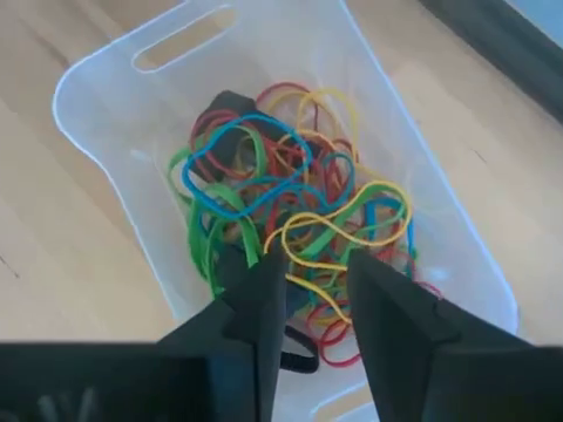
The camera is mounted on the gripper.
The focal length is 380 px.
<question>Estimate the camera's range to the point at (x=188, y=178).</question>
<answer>0.199 metres.</answer>
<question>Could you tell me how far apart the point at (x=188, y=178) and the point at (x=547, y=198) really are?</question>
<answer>My estimate is 0.207 metres.</answer>
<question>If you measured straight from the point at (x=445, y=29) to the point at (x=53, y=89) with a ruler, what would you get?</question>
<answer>Best guess: 0.262 metres.</answer>
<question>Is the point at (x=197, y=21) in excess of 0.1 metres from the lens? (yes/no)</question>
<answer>Yes</answer>
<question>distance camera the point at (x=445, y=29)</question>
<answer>About 0.237 metres.</answer>
